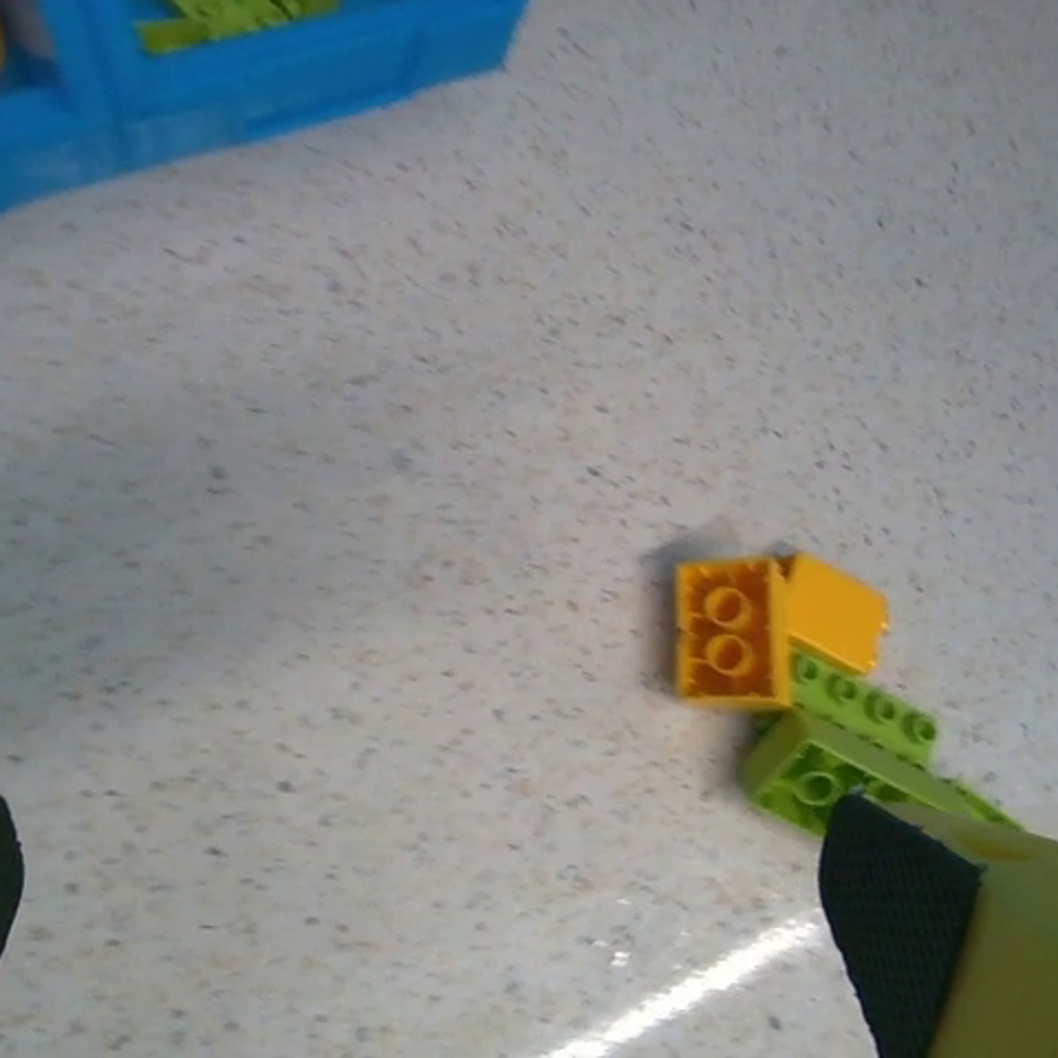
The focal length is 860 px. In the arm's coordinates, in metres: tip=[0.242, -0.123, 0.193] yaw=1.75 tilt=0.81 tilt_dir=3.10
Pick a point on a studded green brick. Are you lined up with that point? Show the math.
Studded green brick: at (827, 693)
Where the gripper would land if lowered vertically: (290, 817)
Error right in the image ≈ 0.184 m
Error up in the image ≈ 0.042 m
Image right, in the arm's axes = (cos(yaw), sin(yaw)) = (cos(1.75), sin(1.75)) = (-0.178, 0.984)
Image up, in the arm's axes = (-sin(yaw), cos(yaw)) = (-0.984, -0.178)
Move = error right × image right + error up × image up = 0.184 × (-0.178, 0.984) + 0.042 × (-0.984, -0.178) = (-0.074, 0.174) m
Target = tip + move = (0.242, -0.123) + (-0.074, 0.174) = (0.168, 0.051) m
Length of the move = √((-0.074)² + 0.174²) = 0.189 m
Lined up (within 0.02 m)? 0.189 ≥ 0.02, so no
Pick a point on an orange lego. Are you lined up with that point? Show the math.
Orange lego: at (732, 660)
Where the gripper would land if lowered vertically: (290, 817)
Error right in the image ≈ 0.143 m
Error up in the image ≈ 0.050 m
Image right, in the arm's axes = (cos(yaw), sin(yaw)) = (cos(1.75), sin(1.75)) = (-0.178, 0.984)
Image up, in the arm's axes = (-sin(yaw), cos(yaw)) = (-0.984, -0.178)
Move = error right × image right + error up × image up = 0.143 × (-0.178, 0.984) + 0.050 × (-0.984, -0.178) = (-0.075, 0.132) m
Target = tip + move = (0.242, -0.123) + (-0.075, 0.132) = (0.167, 0.009) m
Length of the move = √((-0.075)² + 0.132²) = 0.152 m
Lined up (within 0.02 m)? 0.152 ≥ 0.02, so no
